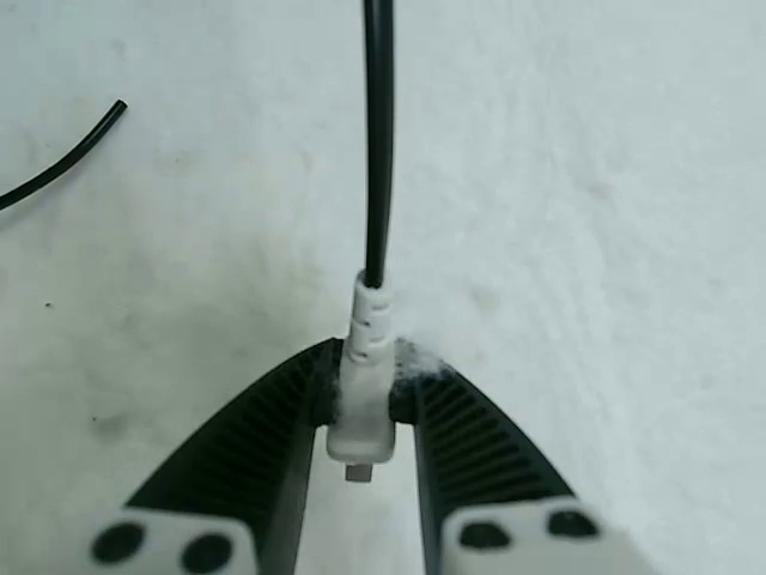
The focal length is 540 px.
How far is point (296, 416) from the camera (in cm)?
10.8
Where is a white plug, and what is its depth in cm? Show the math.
Position in the image: (363, 431)
Edges: (339, 369), (394, 369)
Size in pixels = 394 - 339 = 55 px
Physical size: about 1.3 cm
Distance = focal length * physical size / size in pixels = 540 * 1.3 / 55 = 12.8 cm
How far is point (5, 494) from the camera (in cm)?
17.2
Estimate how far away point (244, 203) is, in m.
0.179
